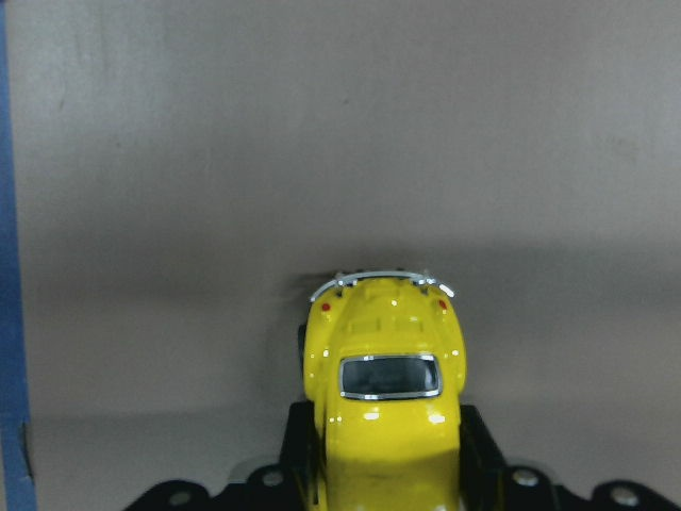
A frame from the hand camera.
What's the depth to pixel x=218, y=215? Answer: about 0.157 m
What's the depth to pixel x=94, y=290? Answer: about 0.160 m
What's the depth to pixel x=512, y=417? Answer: about 0.174 m
